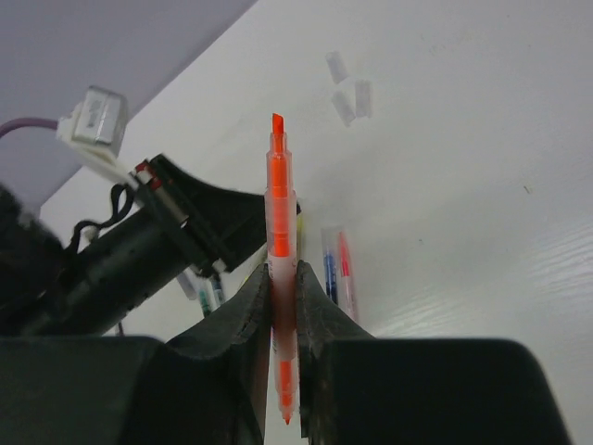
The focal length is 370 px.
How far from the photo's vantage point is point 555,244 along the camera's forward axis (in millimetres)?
261

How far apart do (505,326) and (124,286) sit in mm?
273

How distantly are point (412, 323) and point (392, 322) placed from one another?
0.018 meters

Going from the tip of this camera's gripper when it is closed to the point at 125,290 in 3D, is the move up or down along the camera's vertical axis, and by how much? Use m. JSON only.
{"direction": "down", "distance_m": 0.026}

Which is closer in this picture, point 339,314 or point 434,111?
point 339,314

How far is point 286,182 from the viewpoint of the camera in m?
0.118

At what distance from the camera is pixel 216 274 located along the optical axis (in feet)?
0.889

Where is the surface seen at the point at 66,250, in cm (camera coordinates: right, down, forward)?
(-14.5, 1.6, 22.7)

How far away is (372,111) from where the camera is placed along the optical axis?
1.263ft

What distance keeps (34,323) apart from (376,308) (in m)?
0.256

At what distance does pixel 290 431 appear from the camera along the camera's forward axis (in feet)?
1.137

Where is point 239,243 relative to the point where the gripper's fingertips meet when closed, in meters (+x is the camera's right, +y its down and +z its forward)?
(-0.039, -0.005, 0.130)

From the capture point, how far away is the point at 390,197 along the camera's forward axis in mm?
347

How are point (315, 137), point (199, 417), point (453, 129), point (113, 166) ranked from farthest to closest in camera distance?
point (315, 137)
point (453, 129)
point (113, 166)
point (199, 417)

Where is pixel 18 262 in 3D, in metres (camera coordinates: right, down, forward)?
(-0.159, 0.022, 0.206)

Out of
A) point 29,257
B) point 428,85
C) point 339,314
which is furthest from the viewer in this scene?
point 428,85

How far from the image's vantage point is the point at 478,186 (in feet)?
0.992

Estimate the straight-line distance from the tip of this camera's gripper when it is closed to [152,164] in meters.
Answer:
0.157

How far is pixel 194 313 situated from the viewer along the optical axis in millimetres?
468

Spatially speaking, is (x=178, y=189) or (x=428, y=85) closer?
(x=178, y=189)

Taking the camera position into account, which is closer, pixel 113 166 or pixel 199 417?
pixel 199 417

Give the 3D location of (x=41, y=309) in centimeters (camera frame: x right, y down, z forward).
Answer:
(-16.1, 5.3, 22.6)

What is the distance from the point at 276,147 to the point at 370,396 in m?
0.094

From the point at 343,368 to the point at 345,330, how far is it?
49mm

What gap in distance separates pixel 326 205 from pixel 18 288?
0.268 m

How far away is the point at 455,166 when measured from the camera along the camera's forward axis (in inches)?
12.53

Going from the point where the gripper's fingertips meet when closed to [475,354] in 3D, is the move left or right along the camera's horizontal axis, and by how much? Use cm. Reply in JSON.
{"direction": "right", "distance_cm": 2.2}
